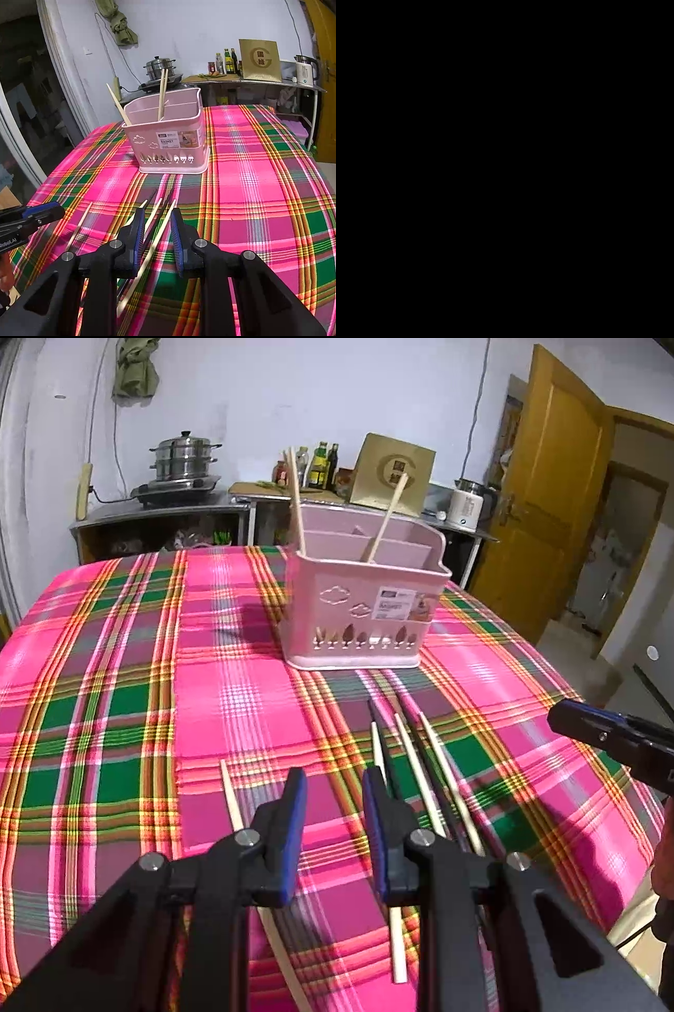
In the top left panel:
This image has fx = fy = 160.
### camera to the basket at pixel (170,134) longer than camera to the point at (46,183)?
Nope

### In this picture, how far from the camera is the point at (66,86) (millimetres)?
About 1000mm

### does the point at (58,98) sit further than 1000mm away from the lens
Yep

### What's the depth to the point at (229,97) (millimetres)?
About 1312mm

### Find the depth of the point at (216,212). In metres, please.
About 0.22m

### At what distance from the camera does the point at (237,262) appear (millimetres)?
About 64mm

